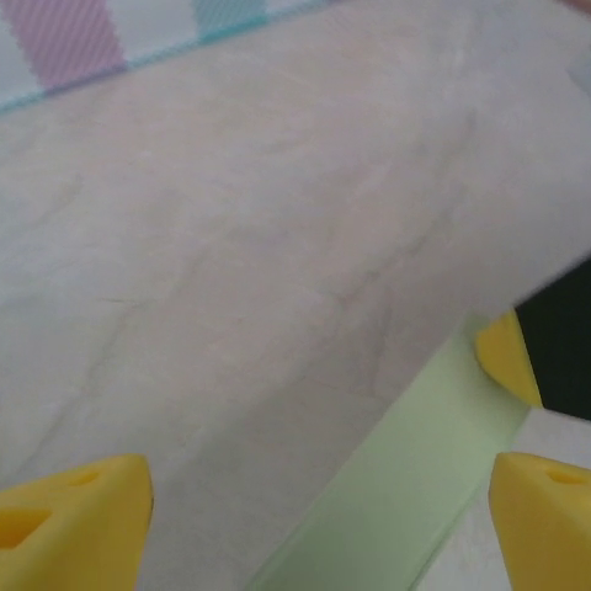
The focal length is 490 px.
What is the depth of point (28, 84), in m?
0.471
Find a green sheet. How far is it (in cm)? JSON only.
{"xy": [371, 534], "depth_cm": 15.9}
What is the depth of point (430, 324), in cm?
32.3
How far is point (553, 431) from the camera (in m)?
0.283
